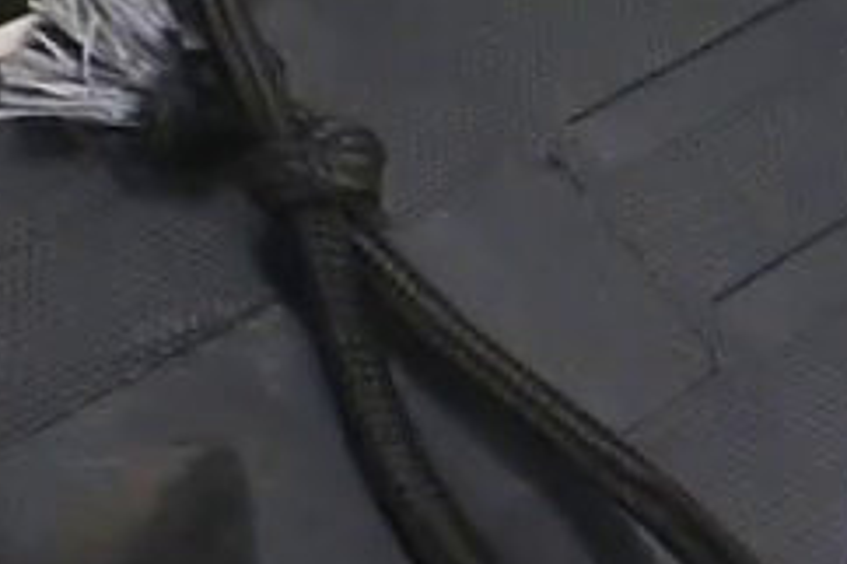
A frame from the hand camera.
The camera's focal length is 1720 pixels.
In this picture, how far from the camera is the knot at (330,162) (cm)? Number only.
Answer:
26.2
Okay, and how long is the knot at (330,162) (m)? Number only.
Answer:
0.021
